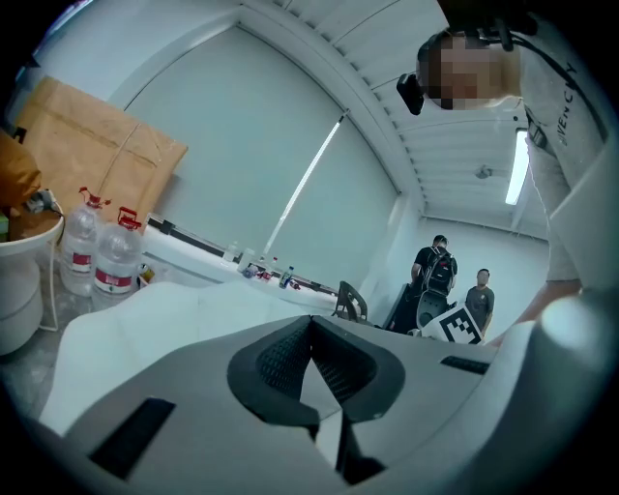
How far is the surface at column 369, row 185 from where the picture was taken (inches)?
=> The depth is 85.2 inches.
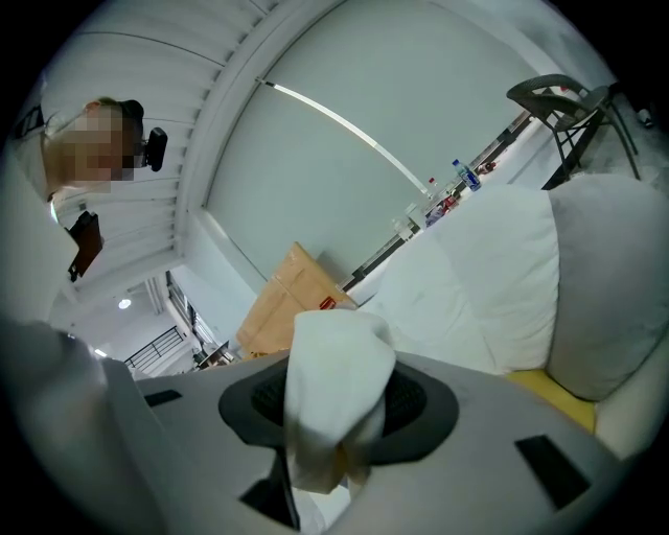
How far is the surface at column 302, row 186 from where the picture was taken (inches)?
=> The depth is 53.6 inches.
